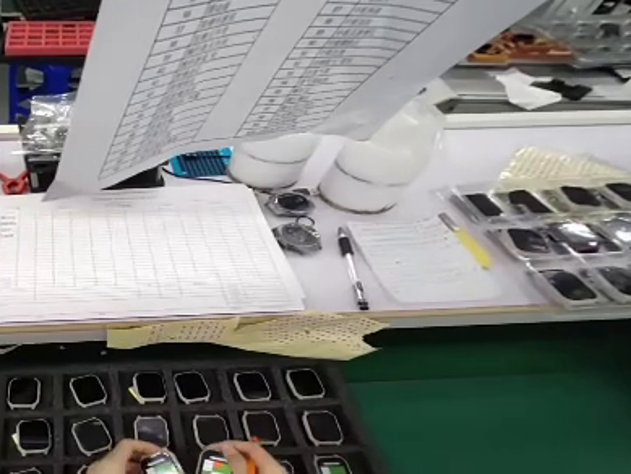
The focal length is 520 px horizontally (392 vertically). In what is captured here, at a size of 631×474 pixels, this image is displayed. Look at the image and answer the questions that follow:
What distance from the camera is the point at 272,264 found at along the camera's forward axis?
0.55 meters

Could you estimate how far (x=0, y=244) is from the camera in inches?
17.94

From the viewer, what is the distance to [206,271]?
19.99 inches

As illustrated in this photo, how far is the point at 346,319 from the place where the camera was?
54.0 centimetres

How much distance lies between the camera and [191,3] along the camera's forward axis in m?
0.15

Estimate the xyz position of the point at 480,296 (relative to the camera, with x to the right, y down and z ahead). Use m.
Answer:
(0.144, 0.078, 0.595)

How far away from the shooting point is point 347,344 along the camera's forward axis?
59.7cm

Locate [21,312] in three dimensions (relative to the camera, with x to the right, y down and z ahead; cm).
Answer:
(-25.2, 9.0, 40.8)

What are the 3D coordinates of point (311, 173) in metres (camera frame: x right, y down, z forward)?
(-0.009, -0.098, 0.664)

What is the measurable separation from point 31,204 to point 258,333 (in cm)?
30.1

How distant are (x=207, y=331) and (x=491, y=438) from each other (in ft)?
1.38

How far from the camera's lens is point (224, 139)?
255 millimetres

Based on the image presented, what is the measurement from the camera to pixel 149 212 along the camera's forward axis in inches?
21.72

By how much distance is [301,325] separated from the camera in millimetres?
538
